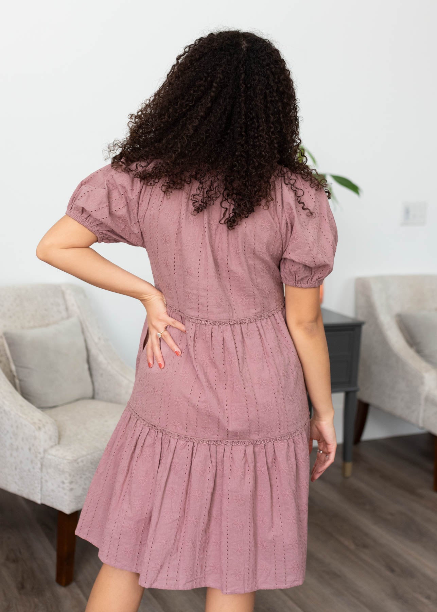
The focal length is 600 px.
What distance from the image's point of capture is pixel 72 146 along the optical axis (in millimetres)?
2572

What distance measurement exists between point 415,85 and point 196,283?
103 inches

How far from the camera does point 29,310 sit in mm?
2428

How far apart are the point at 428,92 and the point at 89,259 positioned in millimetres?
2719

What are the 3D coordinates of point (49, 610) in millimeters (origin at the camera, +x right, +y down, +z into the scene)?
(-504, 908, 1778)

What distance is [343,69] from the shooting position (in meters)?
3.02

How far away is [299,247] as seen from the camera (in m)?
1.11

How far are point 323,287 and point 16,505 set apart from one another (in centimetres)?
176

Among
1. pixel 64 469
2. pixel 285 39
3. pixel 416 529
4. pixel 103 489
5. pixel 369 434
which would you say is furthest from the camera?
pixel 369 434

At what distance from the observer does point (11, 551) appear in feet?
6.74

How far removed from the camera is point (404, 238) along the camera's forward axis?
132 inches

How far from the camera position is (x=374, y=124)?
315 centimetres

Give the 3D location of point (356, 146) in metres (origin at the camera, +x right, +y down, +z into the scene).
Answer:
(0.72, -0.84, 3.13)

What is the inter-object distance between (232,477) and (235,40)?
0.80 m

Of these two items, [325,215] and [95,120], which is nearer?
[325,215]

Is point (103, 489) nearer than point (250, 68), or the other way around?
point (250, 68)

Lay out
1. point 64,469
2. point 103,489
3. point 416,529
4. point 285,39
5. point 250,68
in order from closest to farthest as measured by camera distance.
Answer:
point 250,68, point 103,489, point 64,469, point 416,529, point 285,39

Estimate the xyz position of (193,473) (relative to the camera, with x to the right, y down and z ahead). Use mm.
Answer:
(-48, 325, 1155)

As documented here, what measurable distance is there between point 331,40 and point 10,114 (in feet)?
5.26

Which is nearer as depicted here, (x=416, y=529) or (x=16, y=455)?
(x=16, y=455)

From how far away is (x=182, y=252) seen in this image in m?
1.12

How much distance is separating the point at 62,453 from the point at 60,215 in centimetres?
116

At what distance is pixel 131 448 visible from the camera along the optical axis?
3.95ft
